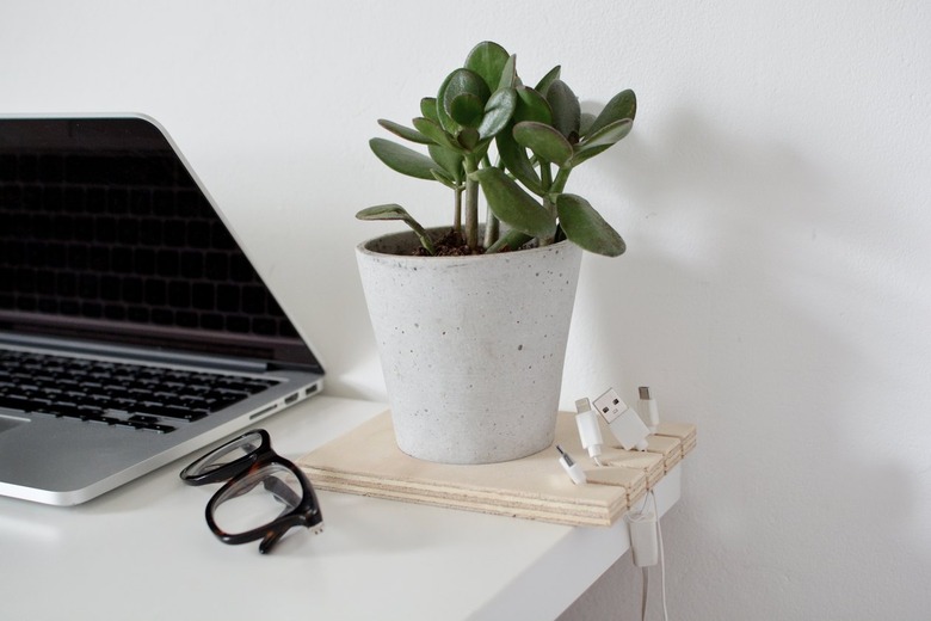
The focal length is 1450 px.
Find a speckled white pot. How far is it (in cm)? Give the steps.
Position in the image: (470, 345)
Opposite edges: (411, 235), (504, 460)
Size in the image = √((504 − 411)² + (460 − 235)²) = 243 px
True size ≈ 14.0 cm
Depth = focal length × true size / size in the image = 1450 × 14.0 / 243 = 83.5 cm
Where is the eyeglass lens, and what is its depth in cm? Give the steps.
Position in the image: (257, 499)
Opposite edges: (216, 522), (296, 478)
Size in the image = √((296 − 216)² + (522 − 478)²) = 91 px
True size ≈ 5.3 cm
Depth = focal length × true size / size in the image = 1450 × 5.3 / 91 = 84.5 cm
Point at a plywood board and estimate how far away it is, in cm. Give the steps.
Position in the image: (484, 480)
Opposite edges: (297, 462), (645, 491)
Size in the image = √((645 − 297)² + (491 − 462)²) = 349 px
True size ≈ 20.0 cm
Depth = focal length × true size / size in the image = 1450 × 20.0 / 349 = 83.1 cm
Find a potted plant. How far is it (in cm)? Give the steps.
Position in the image: (493, 268)
Opposite edges: (450, 461), (515, 56)
Size in the image = √((515 − 450)² + (461 − 56)²) = 410 px
True size ≈ 23.5 cm
Depth = focal length × true size / size in the image = 1450 × 23.5 / 410 = 83.1 cm
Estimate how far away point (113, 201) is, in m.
1.059
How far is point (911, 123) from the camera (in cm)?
83.4
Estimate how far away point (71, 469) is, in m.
0.866
